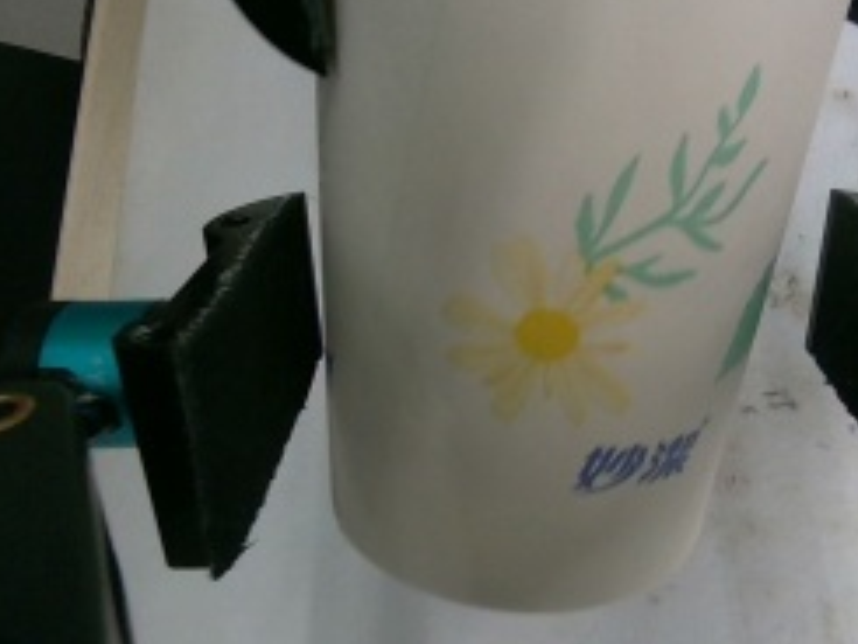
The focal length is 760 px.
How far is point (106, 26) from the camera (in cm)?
20.3
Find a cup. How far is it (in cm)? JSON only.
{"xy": [590, 12], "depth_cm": 5.6}
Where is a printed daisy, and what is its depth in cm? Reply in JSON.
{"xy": [537, 348], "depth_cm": 6.8}
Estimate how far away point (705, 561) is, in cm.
17.7
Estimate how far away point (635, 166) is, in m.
0.062
